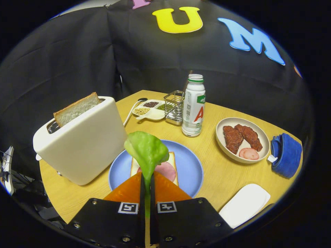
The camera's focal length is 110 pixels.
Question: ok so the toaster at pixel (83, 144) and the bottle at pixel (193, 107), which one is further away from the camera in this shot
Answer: The bottle

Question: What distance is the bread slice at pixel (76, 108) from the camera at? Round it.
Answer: 0.17 meters

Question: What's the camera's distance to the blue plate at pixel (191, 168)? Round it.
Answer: 0.23 meters

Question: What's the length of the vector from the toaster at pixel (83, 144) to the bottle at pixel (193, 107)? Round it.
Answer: 0.26 meters

